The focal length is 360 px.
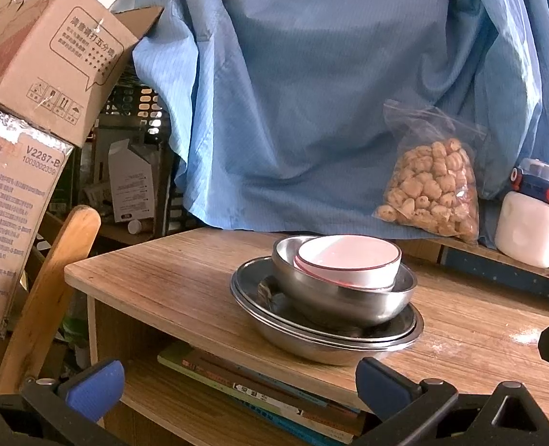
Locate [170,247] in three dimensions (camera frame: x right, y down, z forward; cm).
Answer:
(-13.2, 3.0, 44.4)

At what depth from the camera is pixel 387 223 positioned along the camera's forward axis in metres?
0.54

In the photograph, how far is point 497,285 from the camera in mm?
560

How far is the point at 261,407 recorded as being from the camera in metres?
0.34

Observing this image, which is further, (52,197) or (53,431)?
(52,197)

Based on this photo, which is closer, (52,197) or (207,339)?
(207,339)

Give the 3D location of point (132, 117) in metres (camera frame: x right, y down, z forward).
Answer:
(-0.328, -0.261, 0.785)

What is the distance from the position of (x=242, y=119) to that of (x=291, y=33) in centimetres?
16.4

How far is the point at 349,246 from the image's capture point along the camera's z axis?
314 mm

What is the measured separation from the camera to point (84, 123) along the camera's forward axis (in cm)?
44.6

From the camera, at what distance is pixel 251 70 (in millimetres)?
570

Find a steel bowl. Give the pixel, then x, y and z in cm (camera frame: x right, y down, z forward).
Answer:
[341, 296], at (4.9, 5.1, 25.2)

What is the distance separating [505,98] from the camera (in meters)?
0.46

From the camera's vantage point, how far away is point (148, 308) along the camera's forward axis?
0.919 ft

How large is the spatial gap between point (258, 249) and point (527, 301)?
46.7cm

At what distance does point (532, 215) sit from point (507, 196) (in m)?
0.06

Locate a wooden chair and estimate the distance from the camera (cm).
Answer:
(43, 298), 38.8 cm

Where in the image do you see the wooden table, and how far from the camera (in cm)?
(163,279), 34.2 cm

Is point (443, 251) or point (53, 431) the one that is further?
point (443, 251)

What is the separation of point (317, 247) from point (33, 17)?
444 mm
